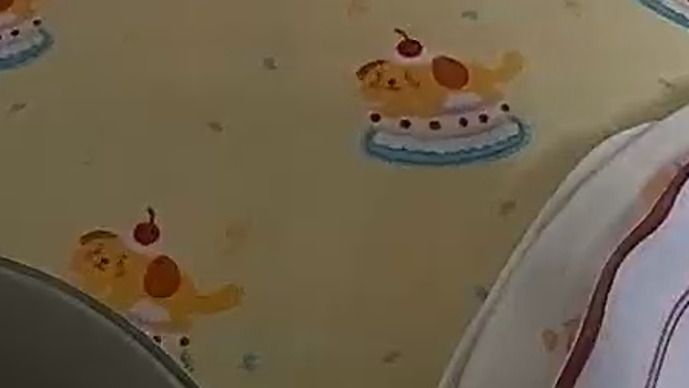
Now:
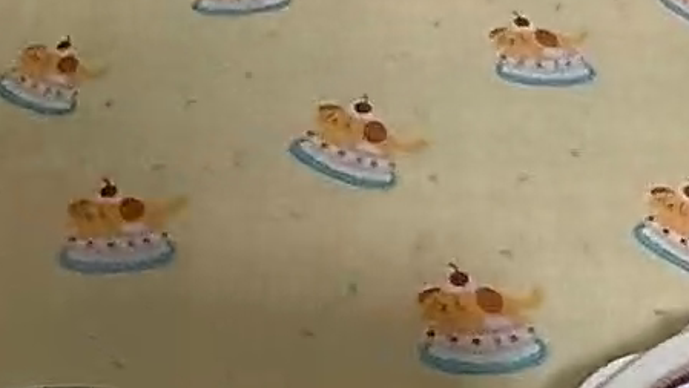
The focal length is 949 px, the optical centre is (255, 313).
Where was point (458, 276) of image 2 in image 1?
[408, 45]
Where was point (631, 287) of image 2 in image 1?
[632, 51]
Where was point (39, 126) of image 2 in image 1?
out of view
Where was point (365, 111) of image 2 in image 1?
out of view
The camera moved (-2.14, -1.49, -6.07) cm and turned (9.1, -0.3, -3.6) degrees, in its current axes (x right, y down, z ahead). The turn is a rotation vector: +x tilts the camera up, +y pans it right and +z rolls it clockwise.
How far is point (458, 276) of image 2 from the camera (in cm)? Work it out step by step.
Match in image 1: (408, 45)
Lens distortion: too large to triangulate
Estimated depth ≈ 28.3 cm
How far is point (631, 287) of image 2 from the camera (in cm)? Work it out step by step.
Match in image 1: (632, 51)
Lens distortion: too large to triangulate
Estimated depth ≈ 27.7 cm
